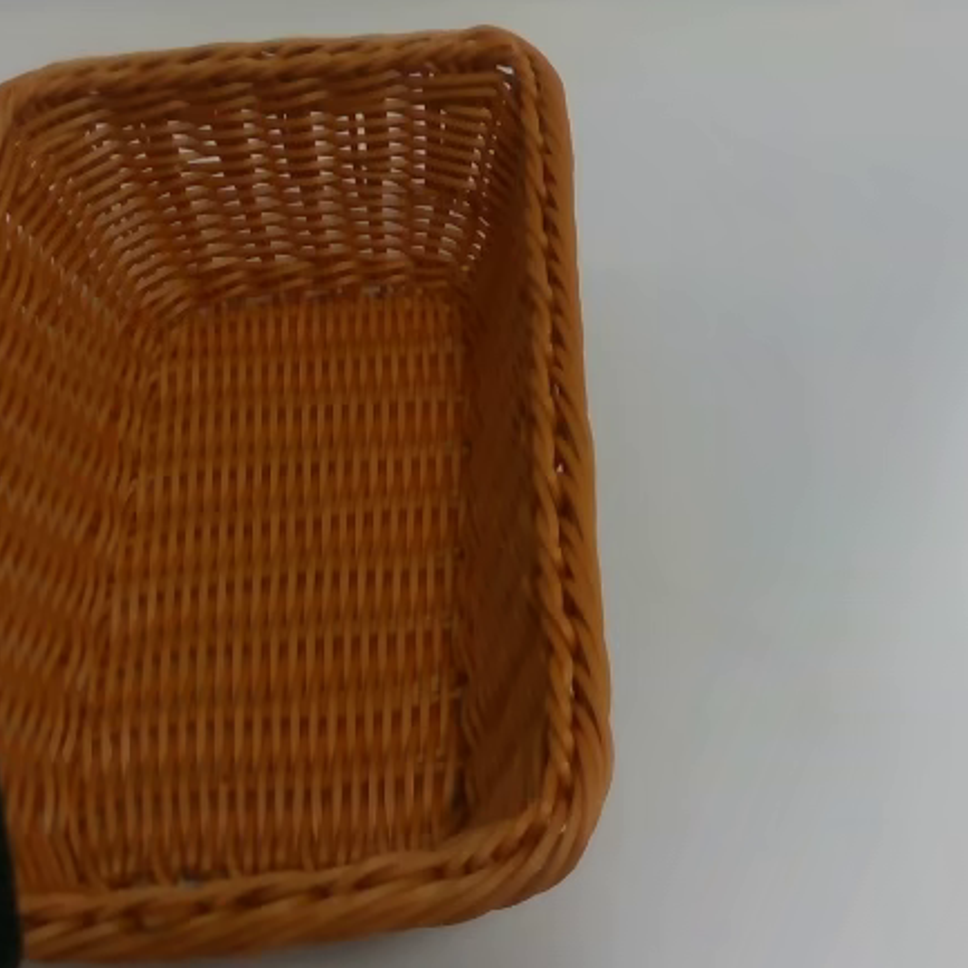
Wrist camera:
How far is the basket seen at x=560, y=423 from where the picture was taken? Reply in plain English.
That's 33 cm.

